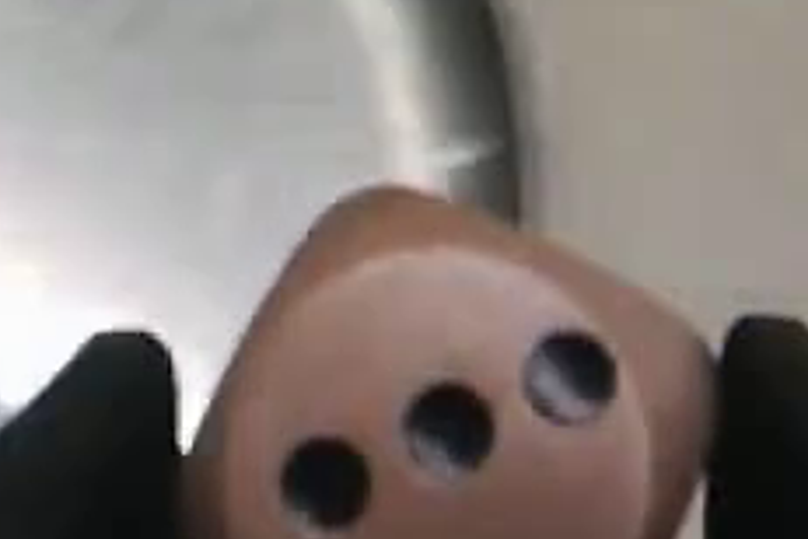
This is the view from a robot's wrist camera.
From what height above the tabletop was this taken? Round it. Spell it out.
thirty centimetres
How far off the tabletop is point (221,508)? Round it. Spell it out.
twenty centimetres
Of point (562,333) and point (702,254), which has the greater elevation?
point (562,333)
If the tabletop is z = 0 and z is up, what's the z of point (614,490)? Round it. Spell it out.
twenty centimetres
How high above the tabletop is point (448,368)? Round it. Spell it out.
twenty centimetres
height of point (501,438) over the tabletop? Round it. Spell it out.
twenty centimetres
